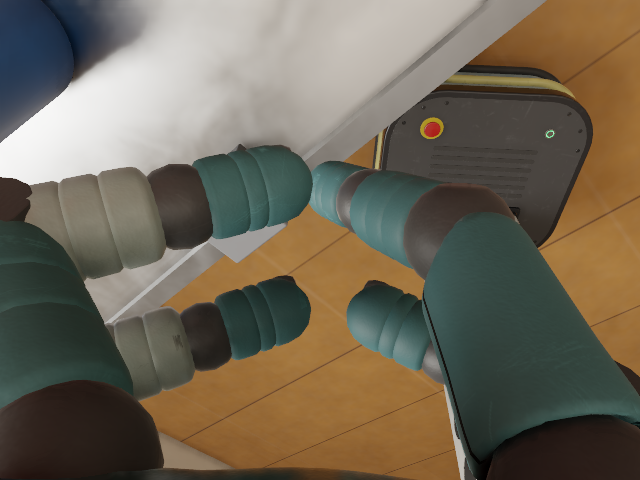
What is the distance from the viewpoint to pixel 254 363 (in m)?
1.898

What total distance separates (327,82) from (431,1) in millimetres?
85

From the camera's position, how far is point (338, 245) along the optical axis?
1483 millimetres

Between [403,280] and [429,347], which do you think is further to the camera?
[403,280]

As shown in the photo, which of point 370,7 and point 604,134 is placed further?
point 604,134

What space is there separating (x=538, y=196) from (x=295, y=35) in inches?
35.36

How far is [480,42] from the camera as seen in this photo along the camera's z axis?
296 mm

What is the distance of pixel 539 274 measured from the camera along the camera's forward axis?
2.39 inches

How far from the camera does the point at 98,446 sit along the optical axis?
4.3cm

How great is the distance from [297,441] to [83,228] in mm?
2424

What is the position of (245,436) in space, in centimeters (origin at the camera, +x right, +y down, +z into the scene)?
(-36.8, 97.0, 227.4)

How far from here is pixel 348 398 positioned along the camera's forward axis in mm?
2024

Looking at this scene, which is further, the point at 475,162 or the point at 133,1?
the point at 475,162

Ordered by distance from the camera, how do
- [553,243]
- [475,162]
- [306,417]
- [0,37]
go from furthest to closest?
[306,417] > [553,243] > [475,162] > [0,37]

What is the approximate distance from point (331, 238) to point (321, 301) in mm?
291

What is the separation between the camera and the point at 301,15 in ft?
0.992

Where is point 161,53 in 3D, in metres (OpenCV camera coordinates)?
(-0.111, -0.130, 0.322)

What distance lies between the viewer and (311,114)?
0.345 metres

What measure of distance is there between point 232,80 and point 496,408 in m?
0.323

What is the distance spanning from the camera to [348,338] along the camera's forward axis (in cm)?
177.0

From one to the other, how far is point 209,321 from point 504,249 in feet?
0.218

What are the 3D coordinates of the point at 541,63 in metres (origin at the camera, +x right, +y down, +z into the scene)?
(0.529, -0.422, 1.101)

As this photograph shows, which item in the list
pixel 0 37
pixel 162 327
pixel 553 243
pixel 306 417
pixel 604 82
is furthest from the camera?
pixel 306 417
